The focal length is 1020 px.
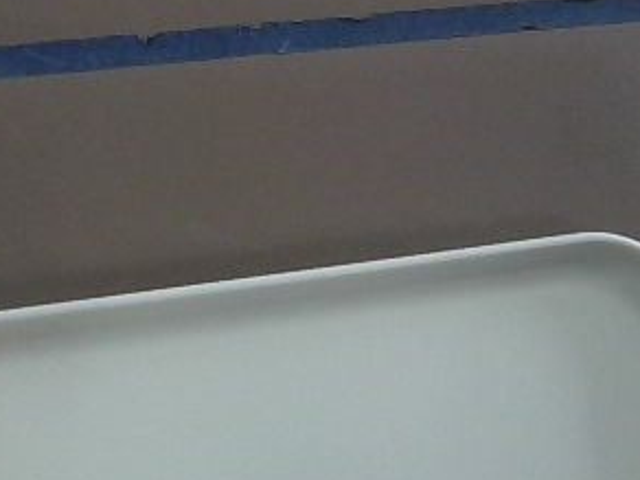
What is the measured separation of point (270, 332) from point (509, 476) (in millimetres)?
82

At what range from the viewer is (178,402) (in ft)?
0.97

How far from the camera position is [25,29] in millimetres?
302

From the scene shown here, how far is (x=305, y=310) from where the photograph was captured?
30.2cm

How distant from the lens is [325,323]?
0.992 ft

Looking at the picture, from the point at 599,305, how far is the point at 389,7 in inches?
4.44

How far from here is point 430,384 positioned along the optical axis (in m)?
0.30

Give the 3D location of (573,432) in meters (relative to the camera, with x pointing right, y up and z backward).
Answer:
(0.076, -0.057, -0.306)

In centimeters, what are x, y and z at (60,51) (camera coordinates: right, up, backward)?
(-7.6, 5.6, -30.2)

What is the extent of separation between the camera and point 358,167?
1.011ft

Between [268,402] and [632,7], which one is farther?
[632,7]

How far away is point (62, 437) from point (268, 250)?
0.249 ft

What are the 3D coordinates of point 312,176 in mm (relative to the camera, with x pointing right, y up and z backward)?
(-2, 19, -307)

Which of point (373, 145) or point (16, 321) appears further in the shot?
point (373, 145)

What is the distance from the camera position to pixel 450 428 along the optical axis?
0.995 feet

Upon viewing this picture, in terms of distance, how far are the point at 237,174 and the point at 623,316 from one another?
125 millimetres

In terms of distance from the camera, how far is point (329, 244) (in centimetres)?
30.6

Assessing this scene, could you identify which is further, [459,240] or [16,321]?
[459,240]

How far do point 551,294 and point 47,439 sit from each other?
15.0 centimetres

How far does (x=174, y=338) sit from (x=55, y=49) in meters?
0.09

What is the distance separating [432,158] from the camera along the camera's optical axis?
310 mm
